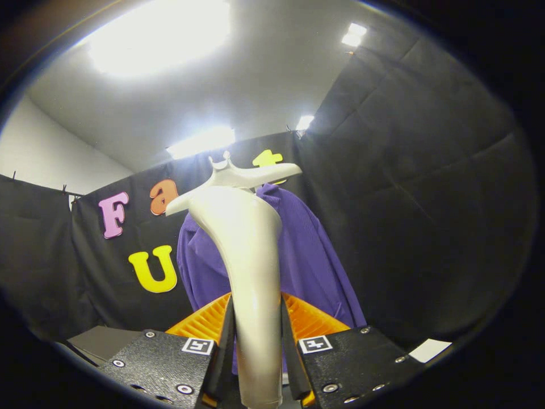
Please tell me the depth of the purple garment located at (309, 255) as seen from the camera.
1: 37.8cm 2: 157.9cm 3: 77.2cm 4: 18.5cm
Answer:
1
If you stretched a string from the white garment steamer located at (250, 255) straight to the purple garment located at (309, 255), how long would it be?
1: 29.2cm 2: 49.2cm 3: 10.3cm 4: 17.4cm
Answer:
1
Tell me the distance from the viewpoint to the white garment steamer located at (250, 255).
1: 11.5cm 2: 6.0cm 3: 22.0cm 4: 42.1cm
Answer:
1
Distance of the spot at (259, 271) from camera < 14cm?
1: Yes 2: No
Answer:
1
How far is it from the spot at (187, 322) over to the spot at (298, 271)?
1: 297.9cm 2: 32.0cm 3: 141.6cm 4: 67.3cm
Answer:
2
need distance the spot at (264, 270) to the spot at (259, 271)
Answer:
0.4cm
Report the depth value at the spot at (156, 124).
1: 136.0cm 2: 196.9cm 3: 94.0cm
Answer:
2
